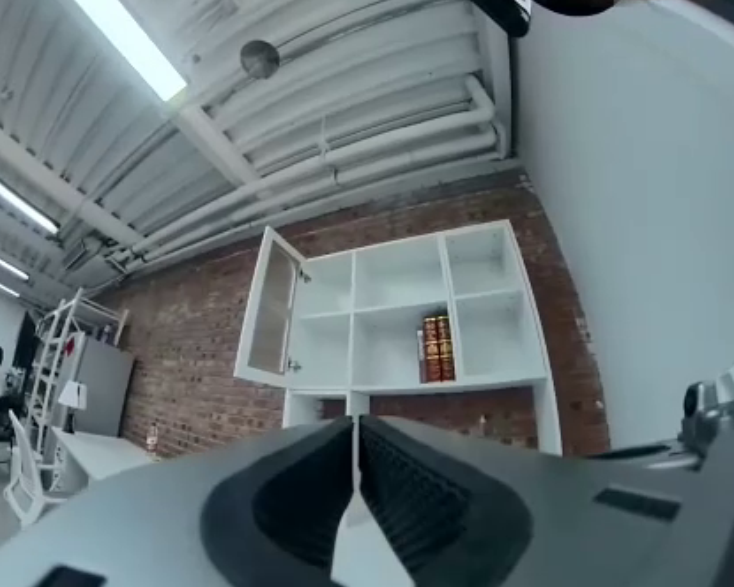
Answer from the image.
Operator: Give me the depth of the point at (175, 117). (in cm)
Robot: about 125.6 centimeters
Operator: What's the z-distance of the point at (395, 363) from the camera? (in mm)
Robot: about 1202 millimeters
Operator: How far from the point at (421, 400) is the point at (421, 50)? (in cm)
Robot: about 187.0 centimeters
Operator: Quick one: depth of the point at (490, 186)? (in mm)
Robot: about 1519 millimeters
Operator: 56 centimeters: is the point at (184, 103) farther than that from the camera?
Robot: yes
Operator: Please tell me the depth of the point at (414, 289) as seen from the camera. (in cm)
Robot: about 132.7 centimeters
